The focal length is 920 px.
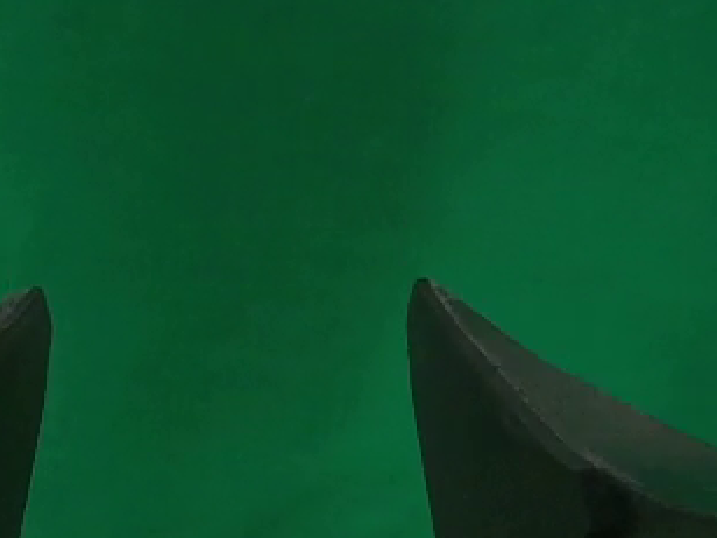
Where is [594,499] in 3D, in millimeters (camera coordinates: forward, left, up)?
(76, -18, -18)

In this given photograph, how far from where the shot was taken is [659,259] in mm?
364

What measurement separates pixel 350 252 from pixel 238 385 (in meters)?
0.061

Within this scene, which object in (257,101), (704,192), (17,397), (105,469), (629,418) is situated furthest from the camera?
(704,192)

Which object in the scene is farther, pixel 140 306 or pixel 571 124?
pixel 571 124

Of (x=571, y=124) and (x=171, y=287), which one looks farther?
(x=571, y=124)

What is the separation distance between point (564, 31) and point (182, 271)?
6.17 inches

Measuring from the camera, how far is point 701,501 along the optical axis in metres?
0.071

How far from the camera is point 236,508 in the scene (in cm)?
34.0

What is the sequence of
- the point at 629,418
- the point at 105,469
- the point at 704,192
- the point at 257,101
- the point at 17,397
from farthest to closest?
the point at 704,192 > the point at 105,469 > the point at 257,101 > the point at 17,397 > the point at 629,418

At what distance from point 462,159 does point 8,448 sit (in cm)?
23.4

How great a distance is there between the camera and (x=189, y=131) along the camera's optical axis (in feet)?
0.962

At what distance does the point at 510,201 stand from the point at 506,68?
48 mm

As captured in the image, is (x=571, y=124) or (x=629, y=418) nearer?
(x=629, y=418)

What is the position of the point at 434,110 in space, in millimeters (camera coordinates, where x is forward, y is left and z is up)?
(318, -26, 55)

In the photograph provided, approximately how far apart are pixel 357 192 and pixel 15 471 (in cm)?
21.0

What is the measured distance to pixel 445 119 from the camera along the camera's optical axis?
1.050ft

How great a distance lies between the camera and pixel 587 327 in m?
0.363

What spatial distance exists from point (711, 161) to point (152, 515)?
0.244 m

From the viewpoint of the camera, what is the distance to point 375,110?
311 millimetres

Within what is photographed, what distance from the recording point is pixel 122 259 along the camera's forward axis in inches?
11.77

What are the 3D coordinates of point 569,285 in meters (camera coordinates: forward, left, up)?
(0.355, -0.077, -0.005)

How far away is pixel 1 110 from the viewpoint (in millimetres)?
273
